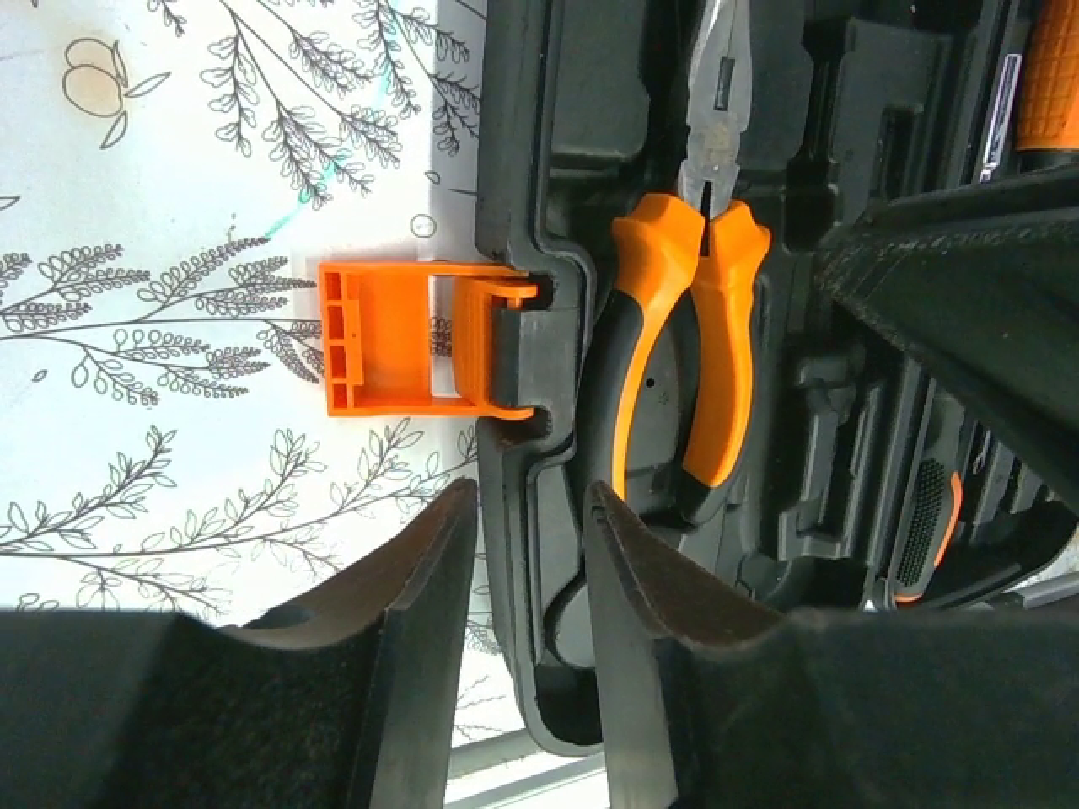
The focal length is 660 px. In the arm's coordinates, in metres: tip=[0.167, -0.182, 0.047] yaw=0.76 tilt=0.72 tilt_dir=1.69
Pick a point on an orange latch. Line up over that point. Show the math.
Orange latch: at (397, 339)
Where the gripper would land: (511, 481)
Error right in the image ~ -0.018 m
Error up in the image ~ 0.031 m
Image right, in the arm's axes = (cos(yaw), sin(yaw)) = (cos(0.76), sin(0.76)) = (0.725, 0.689)
Image up, in the arm's axes = (-sin(yaw), cos(yaw)) = (-0.689, 0.725)
Move = error right * image right + error up * image up = -0.018 * (0.725, 0.689) + 0.031 * (-0.689, 0.725) = (-0.034, 0.010) m
New position = tip + move = (0.167, -0.182) + (-0.034, 0.010) = (0.133, -0.172) m
Length of the move = sqrt((-0.034)**2 + 0.010**2) = 0.035 m
Already lined up (within 0.02 m)? 0.035 >= 0.02, so no
